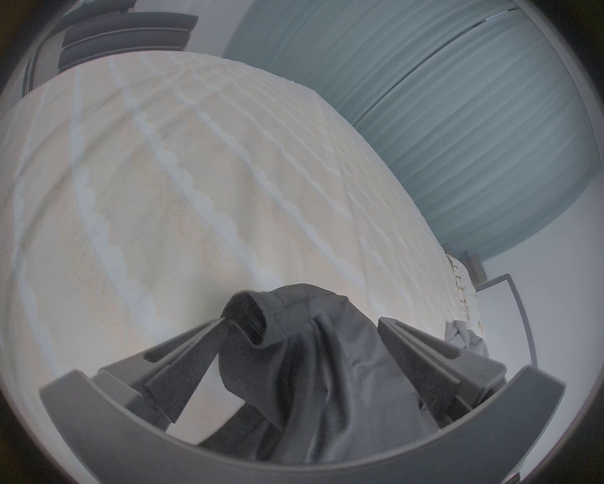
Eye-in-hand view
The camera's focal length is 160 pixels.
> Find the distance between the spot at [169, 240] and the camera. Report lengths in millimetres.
The camera is 91 millimetres from the spot at [169, 240].
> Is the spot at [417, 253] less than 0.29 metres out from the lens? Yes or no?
No.
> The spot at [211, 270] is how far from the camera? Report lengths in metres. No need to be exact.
Looks like 0.10 metres.
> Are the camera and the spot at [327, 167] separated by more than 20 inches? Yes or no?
No.
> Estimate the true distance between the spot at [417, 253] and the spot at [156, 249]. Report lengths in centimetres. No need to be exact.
Roughly 55 centimetres in a straight line.
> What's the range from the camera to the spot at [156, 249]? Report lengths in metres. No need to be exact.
It's about 0.08 metres away.
